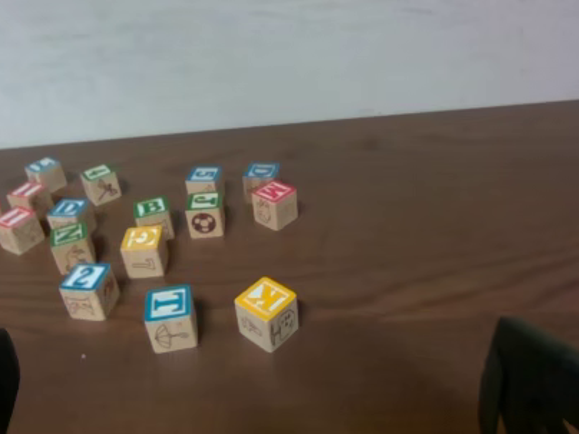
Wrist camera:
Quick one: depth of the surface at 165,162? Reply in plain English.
In camera coordinates, the surface at 165,162 has a depth of 21.3 inches.
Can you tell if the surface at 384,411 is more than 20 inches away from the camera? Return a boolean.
False
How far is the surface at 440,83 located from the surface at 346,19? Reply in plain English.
The surface at 440,83 and the surface at 346,19 are 5.8 inches apart.
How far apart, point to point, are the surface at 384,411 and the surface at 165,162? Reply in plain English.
The real-world distance between the surface at 384,411 and the surface at 165,162 is approximately 15.0 inches.
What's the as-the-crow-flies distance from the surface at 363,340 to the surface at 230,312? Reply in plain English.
The distance from the surface at 363,340 to the surface at 230,312 is 3.7 inches.
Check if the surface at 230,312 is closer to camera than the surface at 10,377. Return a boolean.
False
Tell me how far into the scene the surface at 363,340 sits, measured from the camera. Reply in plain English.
Seen from the camera, the surface at 363,340 lies at a depth of 12.2 inches.
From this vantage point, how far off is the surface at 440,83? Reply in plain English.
The distance from the camera to the surface at 440,83 comes out to 23.4 inches.
